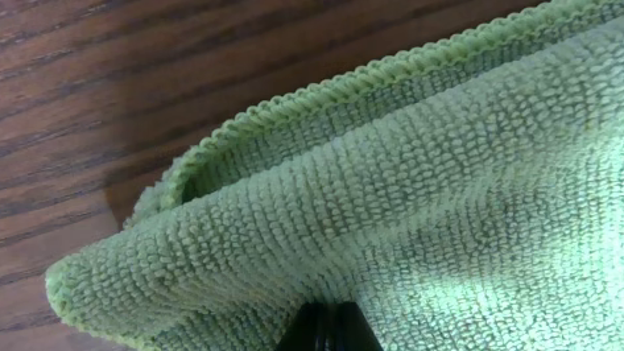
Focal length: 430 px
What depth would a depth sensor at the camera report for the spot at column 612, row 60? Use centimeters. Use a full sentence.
Measured from the camera, the spot at column 612, row 60 is 6.3 centimeters away.
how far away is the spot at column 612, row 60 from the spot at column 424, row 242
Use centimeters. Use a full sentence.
Going straight from the spot at column 424, row 242 to the spot at column 612, row 60 covers 4.2 centimeters.
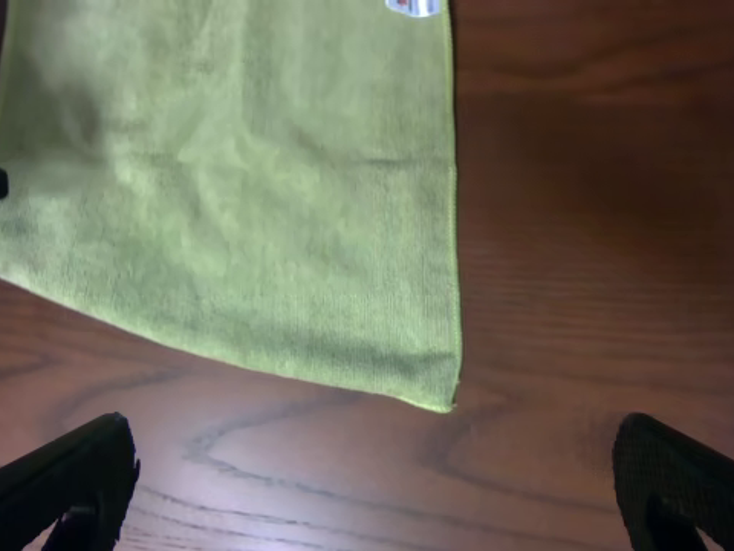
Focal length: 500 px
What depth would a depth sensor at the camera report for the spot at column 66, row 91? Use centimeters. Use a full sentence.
Measured from the camera, the spot at column 66, row 91 is 33.0 centimeters away.
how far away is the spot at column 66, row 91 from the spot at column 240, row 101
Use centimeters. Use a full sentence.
Going straight from the spot at column 240, row 101 to the spot at column 66, row 91 covers 12.4 centimeters.
